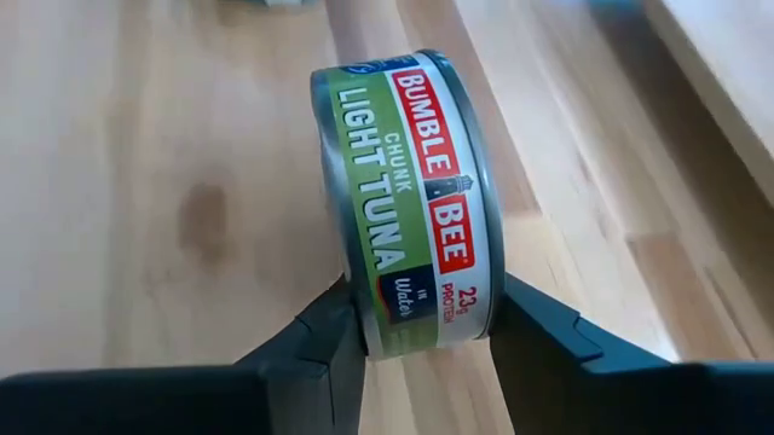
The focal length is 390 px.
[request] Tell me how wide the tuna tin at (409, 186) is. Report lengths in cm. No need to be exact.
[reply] It measures about 3 cm.
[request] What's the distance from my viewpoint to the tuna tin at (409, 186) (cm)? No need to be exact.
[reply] Its depth is about 8 cm.
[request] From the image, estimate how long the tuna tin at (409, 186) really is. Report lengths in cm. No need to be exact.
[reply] 7 cm end to end.
